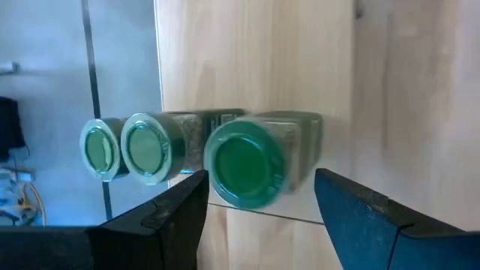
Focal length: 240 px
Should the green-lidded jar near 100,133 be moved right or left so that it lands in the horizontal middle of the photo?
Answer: Right
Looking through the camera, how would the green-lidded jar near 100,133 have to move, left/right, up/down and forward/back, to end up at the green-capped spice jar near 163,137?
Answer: Right 5.0 cm, then down 0.2 cm, then back 2.2 cm
